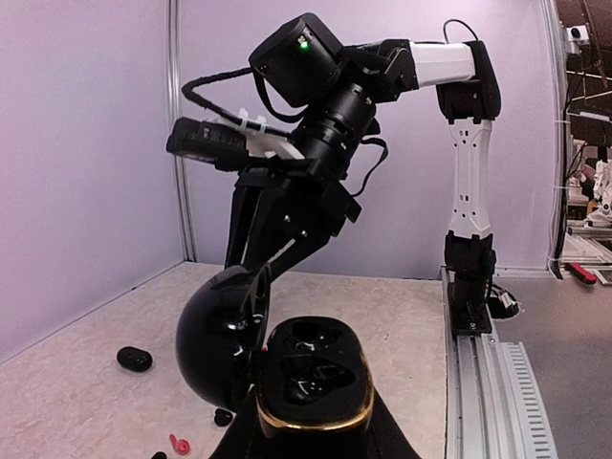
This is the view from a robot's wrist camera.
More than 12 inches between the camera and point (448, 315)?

Yes.

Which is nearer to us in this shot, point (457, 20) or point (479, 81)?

Point (479, 81).

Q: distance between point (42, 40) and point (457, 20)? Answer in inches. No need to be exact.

36 inches.

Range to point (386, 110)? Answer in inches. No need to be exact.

29 inches.

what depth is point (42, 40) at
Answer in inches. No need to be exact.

19 inches.

